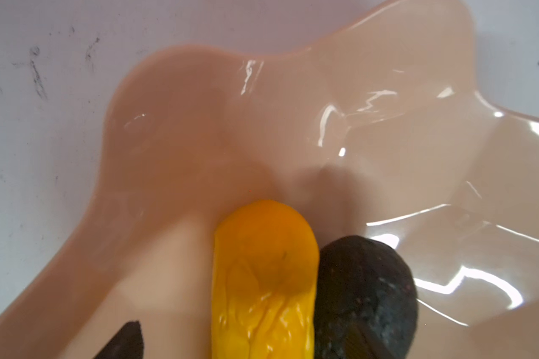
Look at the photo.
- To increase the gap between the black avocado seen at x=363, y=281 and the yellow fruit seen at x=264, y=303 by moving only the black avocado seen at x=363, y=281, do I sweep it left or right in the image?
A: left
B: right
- B
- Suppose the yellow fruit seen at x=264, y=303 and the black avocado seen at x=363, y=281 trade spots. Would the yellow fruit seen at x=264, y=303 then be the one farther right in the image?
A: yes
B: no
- A
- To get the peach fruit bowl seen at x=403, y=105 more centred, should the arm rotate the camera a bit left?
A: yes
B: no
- B
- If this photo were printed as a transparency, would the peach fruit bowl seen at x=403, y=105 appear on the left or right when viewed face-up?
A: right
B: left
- A
